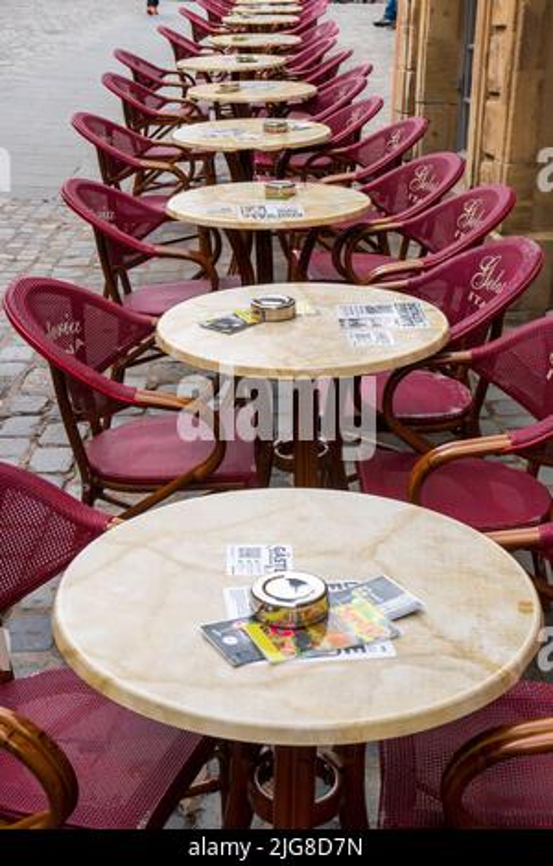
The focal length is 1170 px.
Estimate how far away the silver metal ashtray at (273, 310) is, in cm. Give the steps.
Opposite edges: (250, 308), (296, 308)
Physical size ~ 12.3 cm
Size in pixels = 296 - 250 = 46 px
Distance = focal length * physical size / size in pixels = 1170 * 12.3 / 46 = 312.8 cm
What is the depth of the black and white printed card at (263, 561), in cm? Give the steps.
Opposite edges: (225, 561), (293, 561)
Physical size ~ 11.6 cm
Size in pixels = 293 - 225 = 68 px
Distance = focal length * physical size / size in pixels = 1170 * 11.6 / 68 = 199.6 cm
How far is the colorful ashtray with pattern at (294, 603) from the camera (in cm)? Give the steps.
Opposite edges: (251, 599), (329, 599)
Physical size ~ 12.3 cm
Size in pixels = 329 - 251 = 78 px
Distance = focal length * physical size / size in pixels = 1170 * 12.3 / 78 = 184.5 cm
